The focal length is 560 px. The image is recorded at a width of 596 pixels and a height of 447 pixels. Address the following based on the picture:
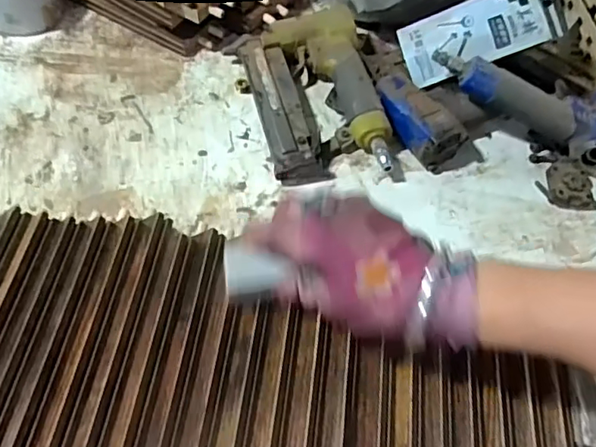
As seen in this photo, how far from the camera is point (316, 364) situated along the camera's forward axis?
37.4 centimetres

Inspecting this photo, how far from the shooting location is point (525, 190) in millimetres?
543

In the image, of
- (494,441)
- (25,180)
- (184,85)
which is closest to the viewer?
(494,441)

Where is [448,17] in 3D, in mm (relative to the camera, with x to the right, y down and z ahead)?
(151, -207, 566)

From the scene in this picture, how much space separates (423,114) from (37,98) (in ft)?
1.25

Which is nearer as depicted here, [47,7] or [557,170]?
[557,170]

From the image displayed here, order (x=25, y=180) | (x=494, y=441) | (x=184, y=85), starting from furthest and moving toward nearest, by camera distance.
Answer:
(x=184, y=85), (x=25, y=180), (x=494, y=441)

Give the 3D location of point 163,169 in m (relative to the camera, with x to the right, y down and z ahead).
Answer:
(-0.125, -0.050, 0.524)

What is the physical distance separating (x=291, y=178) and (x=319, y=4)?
271 millimetres

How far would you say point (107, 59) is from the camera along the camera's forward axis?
597 millimetres

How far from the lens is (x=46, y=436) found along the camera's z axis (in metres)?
0.34

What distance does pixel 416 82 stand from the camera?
56.7cm

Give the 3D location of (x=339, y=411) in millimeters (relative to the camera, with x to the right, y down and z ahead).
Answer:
(27, 123, 364)

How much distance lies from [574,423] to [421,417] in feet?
0.33

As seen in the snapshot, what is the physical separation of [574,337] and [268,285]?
0.619ft

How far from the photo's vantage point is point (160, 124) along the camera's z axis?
55.4 cm

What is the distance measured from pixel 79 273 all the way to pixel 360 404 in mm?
218

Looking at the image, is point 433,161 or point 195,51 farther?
point 195,51

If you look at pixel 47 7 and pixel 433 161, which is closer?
pixel 433 161

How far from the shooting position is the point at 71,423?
0.35 meters

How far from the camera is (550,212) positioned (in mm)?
528

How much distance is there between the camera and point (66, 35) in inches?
24.04

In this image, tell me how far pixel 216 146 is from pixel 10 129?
0.20 m
